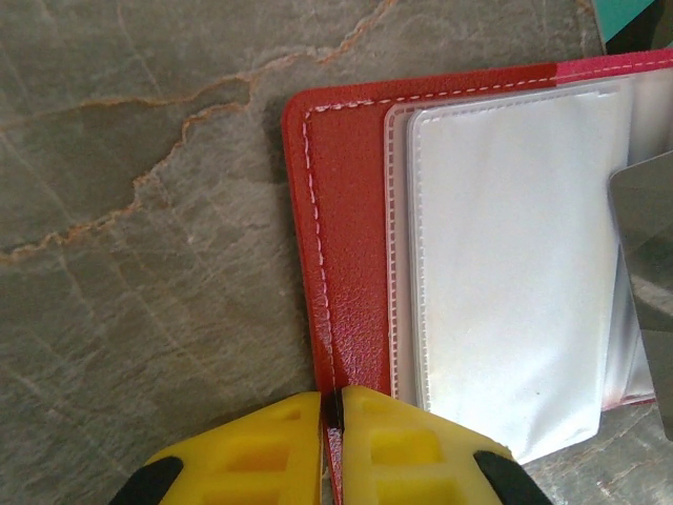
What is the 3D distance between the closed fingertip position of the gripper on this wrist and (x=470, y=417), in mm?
35

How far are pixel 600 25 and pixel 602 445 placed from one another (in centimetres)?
13.8

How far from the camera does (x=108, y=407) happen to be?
0.244 ft

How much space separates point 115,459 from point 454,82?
9.6cm

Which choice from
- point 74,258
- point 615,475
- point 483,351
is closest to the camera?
point 74,258

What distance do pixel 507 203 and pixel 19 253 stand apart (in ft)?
0.293

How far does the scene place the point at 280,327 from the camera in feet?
0.274

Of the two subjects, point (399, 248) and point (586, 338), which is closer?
point (399, 248)

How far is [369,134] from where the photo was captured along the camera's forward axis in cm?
7.5

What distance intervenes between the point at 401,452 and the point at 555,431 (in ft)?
0.220

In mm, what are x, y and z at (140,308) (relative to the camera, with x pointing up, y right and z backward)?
(-10, -33, -72)

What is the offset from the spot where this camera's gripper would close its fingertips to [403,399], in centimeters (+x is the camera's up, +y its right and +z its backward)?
(0.1, 1.5, -0.1)

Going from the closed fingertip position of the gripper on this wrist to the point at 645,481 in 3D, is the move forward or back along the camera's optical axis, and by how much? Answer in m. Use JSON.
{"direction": "forward", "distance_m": 0.077}

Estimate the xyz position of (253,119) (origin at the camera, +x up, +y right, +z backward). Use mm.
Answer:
(23, -13, -70)

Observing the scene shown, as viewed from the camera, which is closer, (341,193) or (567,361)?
(341,193)

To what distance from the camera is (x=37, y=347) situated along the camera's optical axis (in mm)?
67

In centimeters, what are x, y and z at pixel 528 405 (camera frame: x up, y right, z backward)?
(-4.0, 5.1, -10.7)

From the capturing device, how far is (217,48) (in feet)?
0.214

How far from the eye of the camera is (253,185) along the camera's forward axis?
0.073m

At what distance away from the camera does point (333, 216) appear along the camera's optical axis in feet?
0.253

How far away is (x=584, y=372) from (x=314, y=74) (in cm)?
10.3

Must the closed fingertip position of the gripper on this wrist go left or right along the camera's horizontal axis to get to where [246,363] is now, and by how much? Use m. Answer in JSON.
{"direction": "left", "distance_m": 0.018}

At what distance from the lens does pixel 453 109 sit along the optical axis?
78mm

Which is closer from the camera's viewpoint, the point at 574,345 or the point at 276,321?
the point at 276,321

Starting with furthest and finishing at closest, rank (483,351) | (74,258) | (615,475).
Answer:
(615,475) > (483,351) > (74,258)

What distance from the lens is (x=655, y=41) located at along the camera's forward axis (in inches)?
3.99

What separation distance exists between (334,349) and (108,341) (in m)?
0.042
